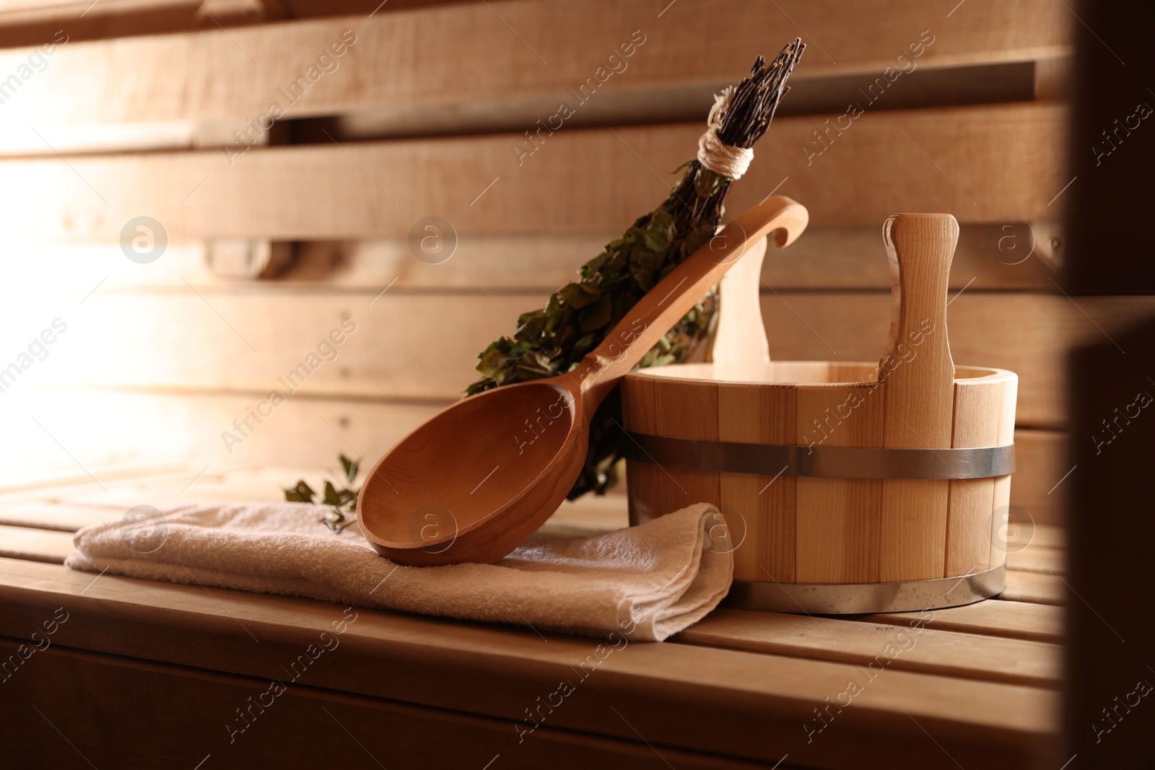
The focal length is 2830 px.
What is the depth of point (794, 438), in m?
1.685
